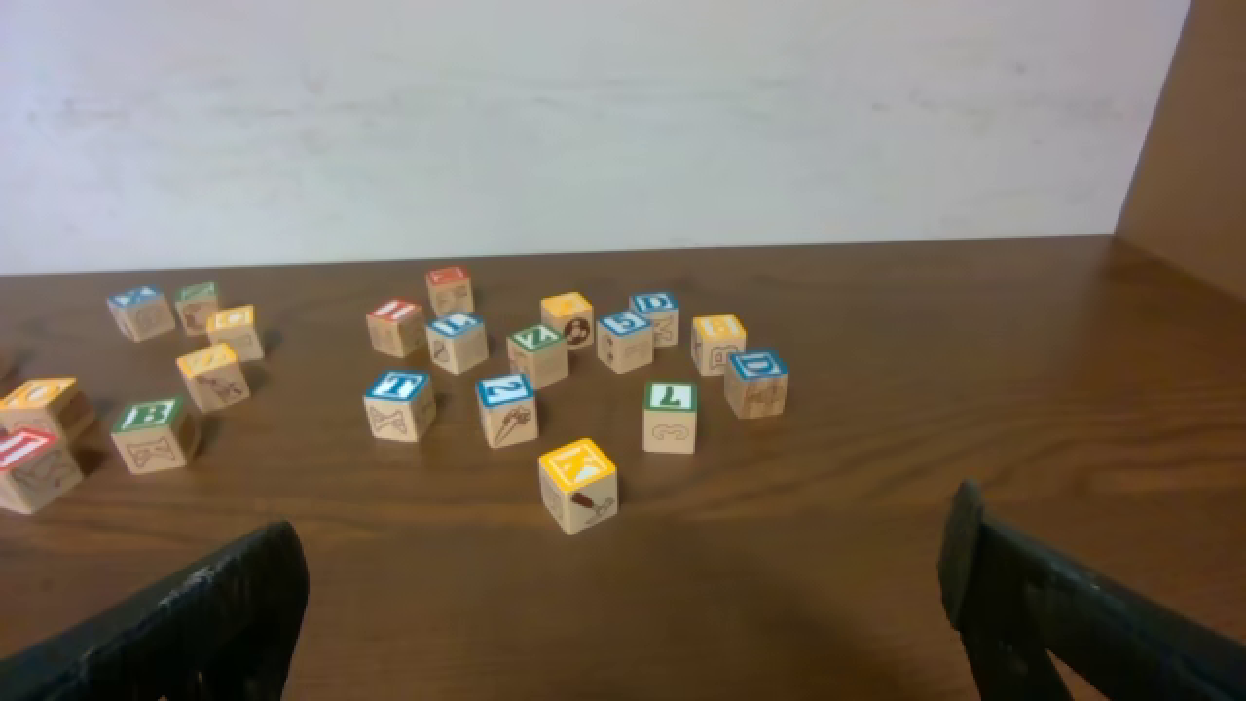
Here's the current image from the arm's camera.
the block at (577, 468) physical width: 4 cm.
